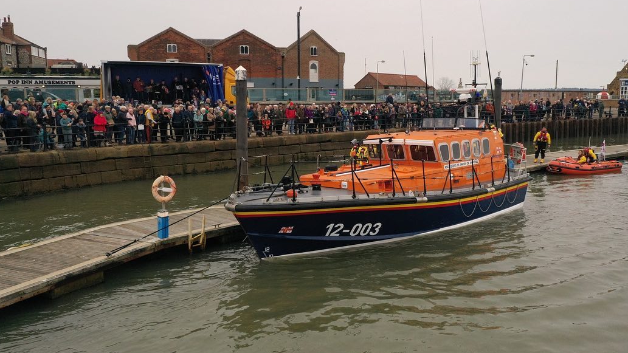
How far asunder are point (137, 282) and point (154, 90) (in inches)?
675

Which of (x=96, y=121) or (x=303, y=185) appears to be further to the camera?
(x=96, y=121)

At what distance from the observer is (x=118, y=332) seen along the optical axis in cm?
816

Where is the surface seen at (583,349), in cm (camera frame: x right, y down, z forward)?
(387, 248, 756)

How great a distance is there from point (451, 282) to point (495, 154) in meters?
5.75

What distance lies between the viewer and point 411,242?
12116 mm

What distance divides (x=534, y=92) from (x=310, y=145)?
60.8 meters

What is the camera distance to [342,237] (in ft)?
36.3

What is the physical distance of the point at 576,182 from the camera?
65.5 ft

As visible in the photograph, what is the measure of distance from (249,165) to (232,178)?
225cm

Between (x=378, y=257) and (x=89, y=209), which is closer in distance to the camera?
(x=378, y=257)

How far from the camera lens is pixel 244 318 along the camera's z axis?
8.64 m

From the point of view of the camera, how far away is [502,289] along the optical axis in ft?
31.8

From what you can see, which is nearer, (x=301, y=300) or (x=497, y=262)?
(x=301, y=300)

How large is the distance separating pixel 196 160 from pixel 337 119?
831 cm

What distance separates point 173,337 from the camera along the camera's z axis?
801cm

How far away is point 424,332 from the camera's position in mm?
8117

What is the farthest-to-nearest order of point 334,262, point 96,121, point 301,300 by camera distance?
point 96,121, point 334,262, point 301,300

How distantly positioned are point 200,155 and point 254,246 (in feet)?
37.1

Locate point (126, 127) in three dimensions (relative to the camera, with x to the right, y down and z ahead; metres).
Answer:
(-6.96, -1.81, 19.87)

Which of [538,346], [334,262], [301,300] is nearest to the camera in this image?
[538,346]

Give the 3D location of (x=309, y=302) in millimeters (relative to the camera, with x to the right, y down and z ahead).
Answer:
(-82, 2166, 9130)

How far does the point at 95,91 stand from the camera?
29.2 metres
